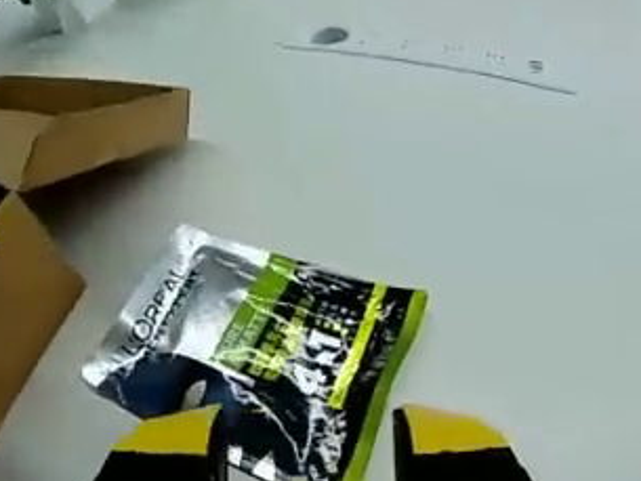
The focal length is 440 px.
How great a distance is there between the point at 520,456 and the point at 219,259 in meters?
0.200

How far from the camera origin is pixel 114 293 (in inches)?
10.11

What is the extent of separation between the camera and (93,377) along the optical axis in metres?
0.220

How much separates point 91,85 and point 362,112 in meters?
0.238

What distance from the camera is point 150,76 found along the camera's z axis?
420mm

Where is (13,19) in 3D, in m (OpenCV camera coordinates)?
(-0.681, -0.481, 0.717)

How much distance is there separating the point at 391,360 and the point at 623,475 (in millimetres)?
140

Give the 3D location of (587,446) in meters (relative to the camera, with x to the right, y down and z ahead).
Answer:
(0.132, 0.103, 0.173)

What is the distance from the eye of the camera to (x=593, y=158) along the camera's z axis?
28.7 centimetres

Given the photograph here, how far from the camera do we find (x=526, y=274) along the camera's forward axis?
237mm

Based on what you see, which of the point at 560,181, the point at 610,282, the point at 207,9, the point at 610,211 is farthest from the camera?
the point at 207,9

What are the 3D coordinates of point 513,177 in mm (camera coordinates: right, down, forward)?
(133, -42, 283)

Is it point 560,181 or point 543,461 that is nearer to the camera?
point 543,461

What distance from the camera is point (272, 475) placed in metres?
0.184

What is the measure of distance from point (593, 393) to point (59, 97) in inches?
18.81

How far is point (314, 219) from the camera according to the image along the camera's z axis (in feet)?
0.910

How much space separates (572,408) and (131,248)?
28.0cm

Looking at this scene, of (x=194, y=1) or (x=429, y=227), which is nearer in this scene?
(x=429, y=227)

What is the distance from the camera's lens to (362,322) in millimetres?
229

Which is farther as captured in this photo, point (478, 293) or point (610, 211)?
point (610, 211)

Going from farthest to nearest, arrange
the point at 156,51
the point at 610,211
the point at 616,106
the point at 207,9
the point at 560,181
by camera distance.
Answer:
the point at 207,9, the point at 156,51, the point at 616,106, the point at 560,181, the point at 610,211

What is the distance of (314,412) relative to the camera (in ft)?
0.663

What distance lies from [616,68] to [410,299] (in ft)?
1.177
